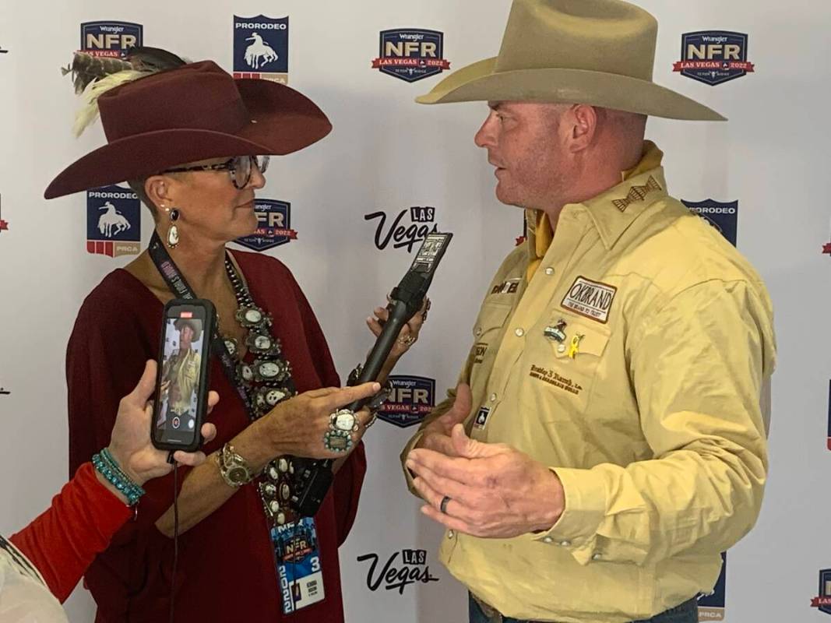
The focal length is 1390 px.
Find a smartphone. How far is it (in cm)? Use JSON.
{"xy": [184, 374], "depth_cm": 148.8}
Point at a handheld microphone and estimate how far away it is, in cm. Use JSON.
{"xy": [375, 361], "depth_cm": 171.2}
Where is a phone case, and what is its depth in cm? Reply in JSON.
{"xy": [202, 374], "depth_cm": 148.3}
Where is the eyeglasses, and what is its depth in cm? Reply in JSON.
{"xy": [232, 168], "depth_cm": 178.7}
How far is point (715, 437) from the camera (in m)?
1.48
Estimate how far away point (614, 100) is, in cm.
163.1
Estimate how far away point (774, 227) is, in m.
2.14
